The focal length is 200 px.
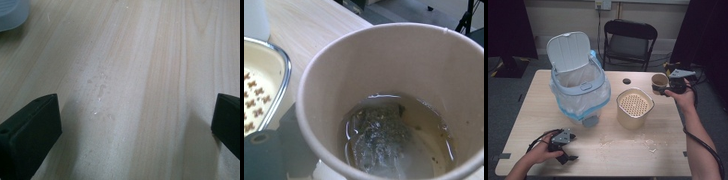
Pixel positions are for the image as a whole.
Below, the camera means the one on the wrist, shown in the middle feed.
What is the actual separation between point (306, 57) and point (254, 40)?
18.7 cm

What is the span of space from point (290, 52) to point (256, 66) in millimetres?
194

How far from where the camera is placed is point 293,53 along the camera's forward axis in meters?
0.361

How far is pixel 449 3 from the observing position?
1.370 m

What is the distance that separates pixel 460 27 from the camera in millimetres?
883

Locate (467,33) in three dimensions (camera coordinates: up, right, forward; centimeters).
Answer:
(26.9, 49.2, 92.1)

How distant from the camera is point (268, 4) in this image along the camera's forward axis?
0.473 meters

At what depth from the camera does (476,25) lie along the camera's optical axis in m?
1.304

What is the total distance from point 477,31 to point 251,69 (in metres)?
0.994

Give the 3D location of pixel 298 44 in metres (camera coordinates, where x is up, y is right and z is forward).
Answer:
(0.085, -0.121, 0.378)

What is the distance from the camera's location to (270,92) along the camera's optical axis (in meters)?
0.165

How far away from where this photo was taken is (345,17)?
0.459 meters

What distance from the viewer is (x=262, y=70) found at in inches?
6.87

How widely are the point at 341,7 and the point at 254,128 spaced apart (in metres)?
0.414

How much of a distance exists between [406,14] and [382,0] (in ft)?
1.103

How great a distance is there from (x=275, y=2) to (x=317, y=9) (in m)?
0.102

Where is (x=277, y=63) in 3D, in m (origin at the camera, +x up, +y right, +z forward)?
(0.021, -0.067, 0.160)

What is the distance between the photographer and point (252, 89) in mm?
167
